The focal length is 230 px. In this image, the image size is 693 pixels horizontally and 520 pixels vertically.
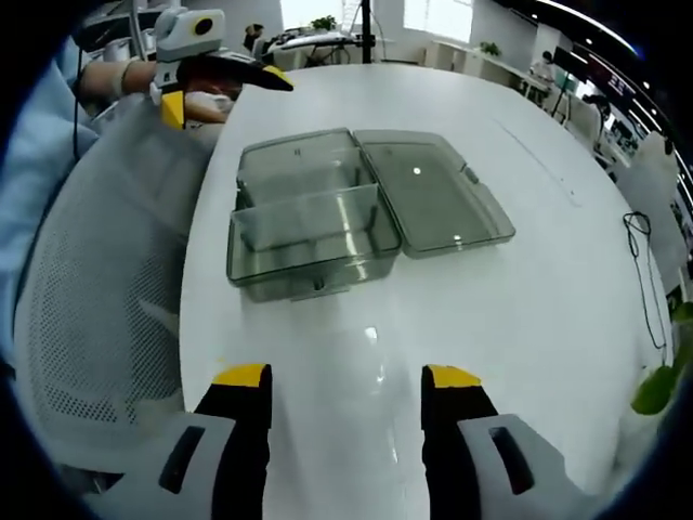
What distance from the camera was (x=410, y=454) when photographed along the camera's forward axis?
114mm

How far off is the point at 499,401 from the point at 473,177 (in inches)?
8.33

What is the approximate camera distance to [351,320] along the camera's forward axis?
6.45 inches

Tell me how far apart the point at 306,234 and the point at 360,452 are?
0.577 ft

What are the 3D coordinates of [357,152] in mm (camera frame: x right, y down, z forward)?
(9, -99, 184)

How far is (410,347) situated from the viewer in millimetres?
153

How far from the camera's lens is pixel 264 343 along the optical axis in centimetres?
15.5

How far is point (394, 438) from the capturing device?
12.1 cm

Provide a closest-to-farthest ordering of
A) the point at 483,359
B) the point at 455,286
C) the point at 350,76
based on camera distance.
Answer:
the point at 483,359 → the point at 455,286 → the point at 350,76

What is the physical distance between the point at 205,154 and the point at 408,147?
0.988 feet

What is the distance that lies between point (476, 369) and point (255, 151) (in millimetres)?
285

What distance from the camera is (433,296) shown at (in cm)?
17.1

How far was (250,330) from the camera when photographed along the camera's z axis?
16.0 cm

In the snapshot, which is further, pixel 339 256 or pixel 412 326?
pixel 339 256

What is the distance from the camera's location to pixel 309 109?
0.339 m

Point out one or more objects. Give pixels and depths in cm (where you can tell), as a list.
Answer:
- box (309, 232): 19.1 cm
- mesh chair (103, 314)

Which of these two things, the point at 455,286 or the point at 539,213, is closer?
the point at 455,286

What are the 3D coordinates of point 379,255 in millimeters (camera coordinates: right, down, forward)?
(20, -6, 140)
